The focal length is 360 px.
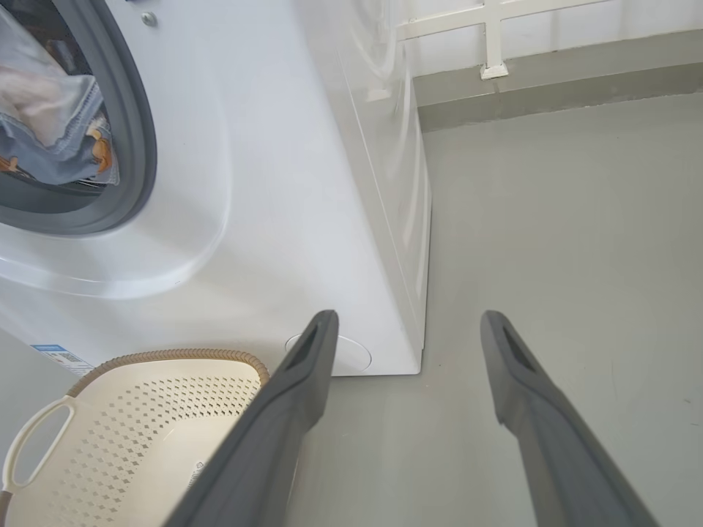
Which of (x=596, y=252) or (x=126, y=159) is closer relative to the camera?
(x=126, y=159)

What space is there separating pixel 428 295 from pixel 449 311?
48 millimetres

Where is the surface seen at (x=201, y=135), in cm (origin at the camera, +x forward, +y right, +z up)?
(26.9, -10.6, 9.2)

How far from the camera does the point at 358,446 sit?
1.394 feet

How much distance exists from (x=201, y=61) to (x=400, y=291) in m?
0.248

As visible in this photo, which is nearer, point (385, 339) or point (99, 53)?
point (99, 53)

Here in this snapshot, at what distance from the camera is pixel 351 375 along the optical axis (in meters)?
0.474

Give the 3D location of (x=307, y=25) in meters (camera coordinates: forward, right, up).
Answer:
(0.201, -0.024, 0.132)

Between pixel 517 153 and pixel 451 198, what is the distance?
22.1 centimetres

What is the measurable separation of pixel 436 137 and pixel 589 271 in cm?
59.5

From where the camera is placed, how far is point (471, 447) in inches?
14.93

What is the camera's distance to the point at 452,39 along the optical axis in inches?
34.39

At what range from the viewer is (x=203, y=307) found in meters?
0.413

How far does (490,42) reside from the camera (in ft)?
2.690

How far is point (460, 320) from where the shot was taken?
50.5cm

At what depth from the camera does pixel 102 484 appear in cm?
46.9

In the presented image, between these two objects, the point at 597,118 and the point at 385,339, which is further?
the point at 597,118
